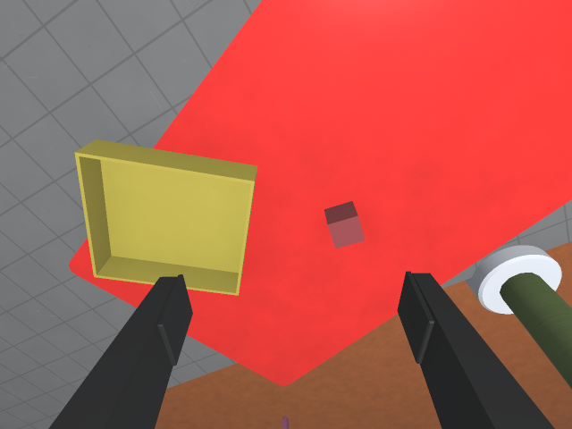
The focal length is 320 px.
Straight-line distance, the block near (x=344, y=224) to the tray near (x=165, y=215): 18.5 centimetres.
The depth of the tray near (x=165, y=215) is 34.0 centimetres.
The distance between the camera and the point at (x=102, y=239) comes out to 33.8 centimetres.
Measured from the camera, the farther of the point at (x=470, y=307) and the point at (x=74, y=187) is the point at (x=470, y=307).
